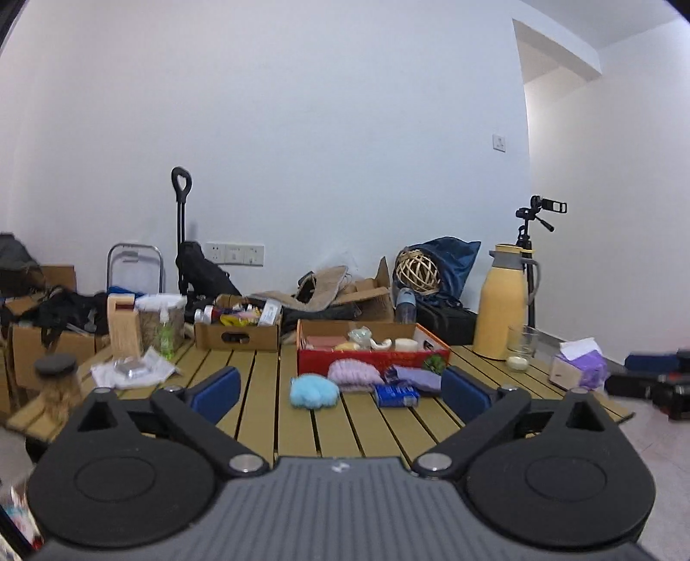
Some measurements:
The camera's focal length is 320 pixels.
Input: The light blue fluffy ball at x=314, y=391 or the yellow thermos at x=505, y=302, farther from camera?
Output: the yellow thermos
Input: Which has the lower depth value, the blue packet at x=395, y=395 or the red-fronted cardboard box at x=371, y=357?
Output: the blue packet
Input: Which sits further from the lens, the purple cloth at x=416, y=378 or the spot at pixel x=121, y=64?
Output: the spot at pixel x=121, y=64
